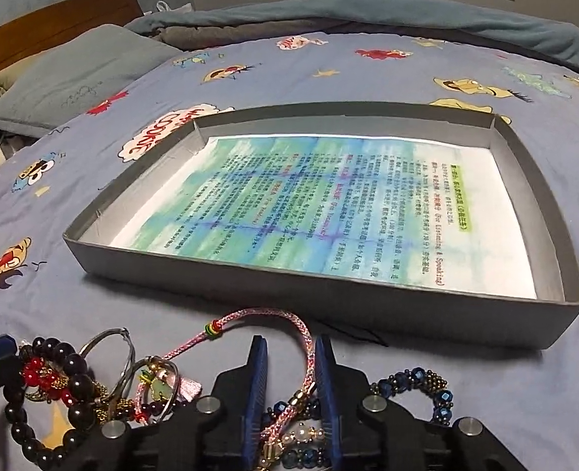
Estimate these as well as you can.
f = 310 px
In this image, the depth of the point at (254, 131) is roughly 291 mm.
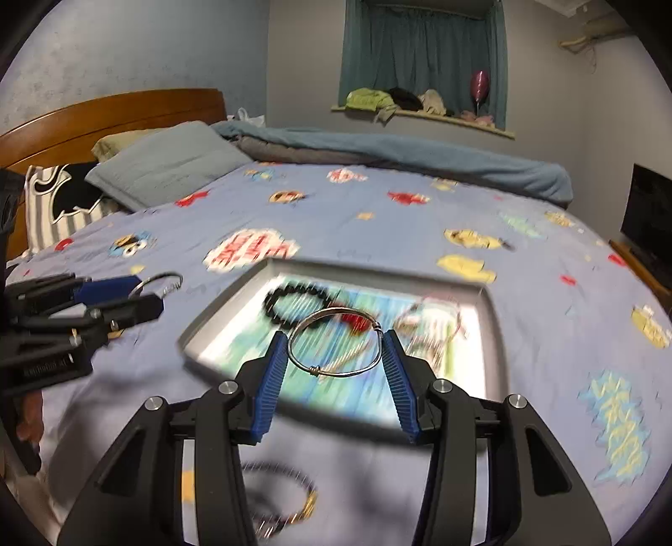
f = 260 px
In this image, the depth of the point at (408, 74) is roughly 1997 mm.
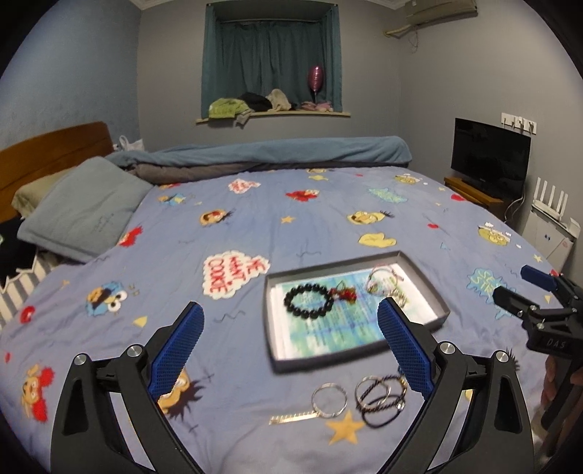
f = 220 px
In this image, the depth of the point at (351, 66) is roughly 1828 mm.
